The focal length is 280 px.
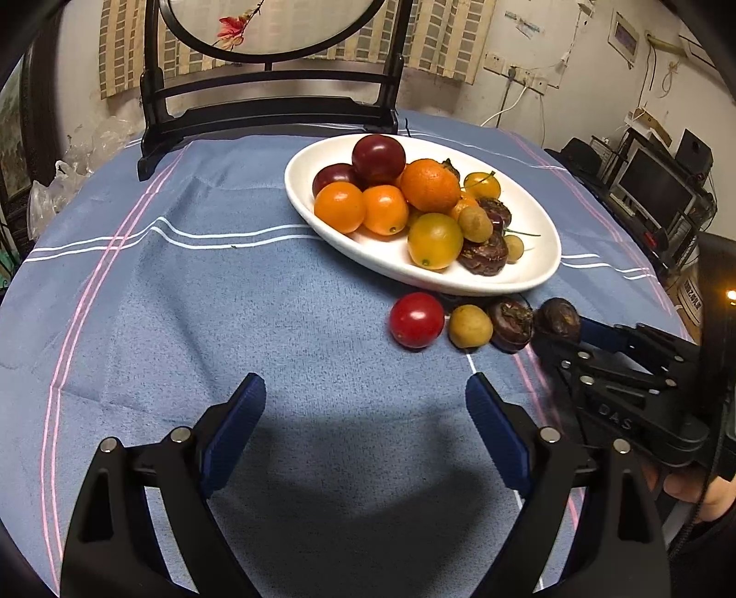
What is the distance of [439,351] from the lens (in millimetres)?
164

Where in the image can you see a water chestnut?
(511, 324)

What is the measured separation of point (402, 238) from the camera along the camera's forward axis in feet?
0.696

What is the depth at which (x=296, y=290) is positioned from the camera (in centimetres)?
17.6

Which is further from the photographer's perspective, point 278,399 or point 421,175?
point 421,175

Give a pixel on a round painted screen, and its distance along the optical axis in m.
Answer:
[272,106], 0.305 m

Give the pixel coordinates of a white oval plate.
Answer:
[528,272]

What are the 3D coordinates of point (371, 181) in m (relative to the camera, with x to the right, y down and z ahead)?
(0.005, -0.085, 0.188)

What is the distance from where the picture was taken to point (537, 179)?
0.404 meters

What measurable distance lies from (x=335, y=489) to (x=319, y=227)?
5.61 inches

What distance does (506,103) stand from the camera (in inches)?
34.44

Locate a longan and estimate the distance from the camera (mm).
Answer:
[469, 325], 154 mm

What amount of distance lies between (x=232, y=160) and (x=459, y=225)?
0.269 m

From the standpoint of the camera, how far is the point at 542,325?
0.553ft

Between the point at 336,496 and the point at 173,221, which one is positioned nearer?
the point at 336,496

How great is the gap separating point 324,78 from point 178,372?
0.377 m

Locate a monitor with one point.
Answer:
(652,188)

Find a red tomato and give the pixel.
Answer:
(416, 319)

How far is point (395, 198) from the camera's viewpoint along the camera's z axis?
7.29 inches

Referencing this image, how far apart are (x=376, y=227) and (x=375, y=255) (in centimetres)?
5.0

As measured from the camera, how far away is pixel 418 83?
82.6cm

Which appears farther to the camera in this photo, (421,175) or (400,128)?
(400,128)

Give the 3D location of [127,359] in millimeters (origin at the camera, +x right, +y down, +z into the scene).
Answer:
(-137, 33, 118)
